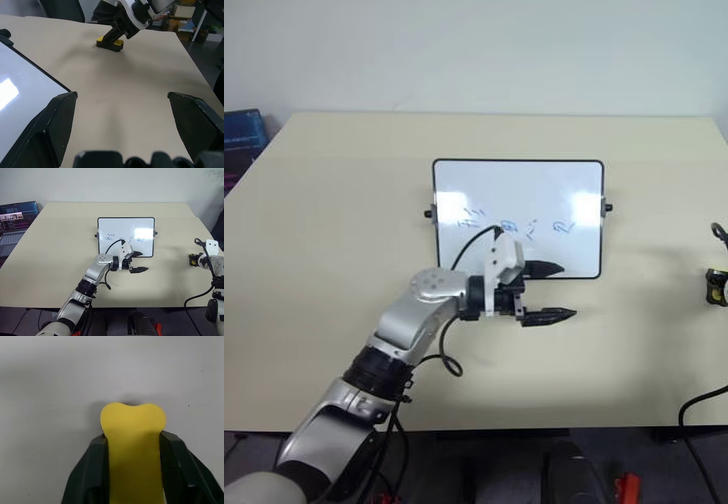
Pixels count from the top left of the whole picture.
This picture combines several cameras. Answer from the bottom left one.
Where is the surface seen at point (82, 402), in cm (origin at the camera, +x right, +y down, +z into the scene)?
(-1.8, -1.1, 10.9)

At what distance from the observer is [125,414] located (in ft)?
0.303

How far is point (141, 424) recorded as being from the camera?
9.1cm

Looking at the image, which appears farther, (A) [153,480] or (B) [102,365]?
(B) [102,365]

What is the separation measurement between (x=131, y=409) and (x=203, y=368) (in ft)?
0.207

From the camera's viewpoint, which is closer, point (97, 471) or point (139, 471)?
point (97, 471)

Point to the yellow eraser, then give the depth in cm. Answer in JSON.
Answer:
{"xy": [133, 450], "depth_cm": 8.9}

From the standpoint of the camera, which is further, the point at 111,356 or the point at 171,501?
the point at 111,356

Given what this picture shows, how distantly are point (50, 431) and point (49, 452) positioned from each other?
0.013 metres

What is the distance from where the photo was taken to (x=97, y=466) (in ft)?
0.221

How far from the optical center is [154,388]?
0.112 metres

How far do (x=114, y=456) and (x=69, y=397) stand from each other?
1.86 inches

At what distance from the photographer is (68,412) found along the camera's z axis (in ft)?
0.354

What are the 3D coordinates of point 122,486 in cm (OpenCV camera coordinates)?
(0.5, 3.3, 8.5)

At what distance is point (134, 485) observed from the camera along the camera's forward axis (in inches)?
3.36

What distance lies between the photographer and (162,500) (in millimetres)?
83

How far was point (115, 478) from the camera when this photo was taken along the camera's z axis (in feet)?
0.282

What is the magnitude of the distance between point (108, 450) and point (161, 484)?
0.031 meters
